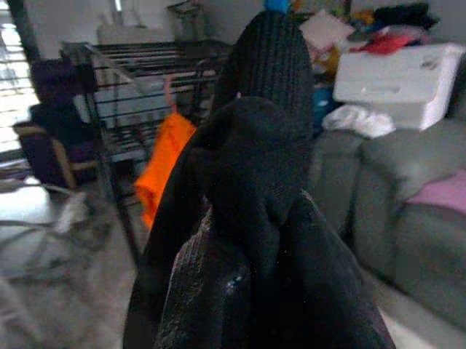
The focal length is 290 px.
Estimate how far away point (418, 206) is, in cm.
90.0
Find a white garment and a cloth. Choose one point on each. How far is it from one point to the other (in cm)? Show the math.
White garment: at (371, 123), depth ≈ 103.1 cm
Cloth: at (177, 130), depth ≈ 66.4 cm
Gap across the image ≈ 61.8 cm
Depth gap = 103.1 − 66.4 = 36.7 cm
Total distance = √(gap across the image² + depth gap²) = √(61.8² + 36.7²) = 71.9 cm
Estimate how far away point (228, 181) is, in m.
0.06
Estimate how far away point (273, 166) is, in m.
0.07
